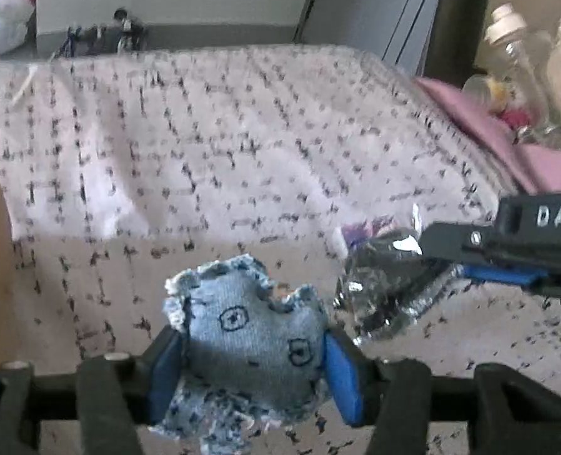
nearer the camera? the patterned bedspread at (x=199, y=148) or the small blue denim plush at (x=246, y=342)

the small blue denim plush

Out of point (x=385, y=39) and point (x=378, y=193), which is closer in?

point (x=378, y=193)

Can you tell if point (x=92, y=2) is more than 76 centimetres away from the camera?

yes

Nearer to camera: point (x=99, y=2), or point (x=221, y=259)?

point (x=221, y=259)

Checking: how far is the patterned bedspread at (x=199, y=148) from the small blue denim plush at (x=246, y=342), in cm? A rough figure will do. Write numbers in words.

twenty-nine centimetres

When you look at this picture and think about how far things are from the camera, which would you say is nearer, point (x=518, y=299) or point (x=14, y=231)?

point (x=14, y=231)

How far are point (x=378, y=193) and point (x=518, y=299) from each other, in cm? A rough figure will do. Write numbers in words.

fifteen centimetres

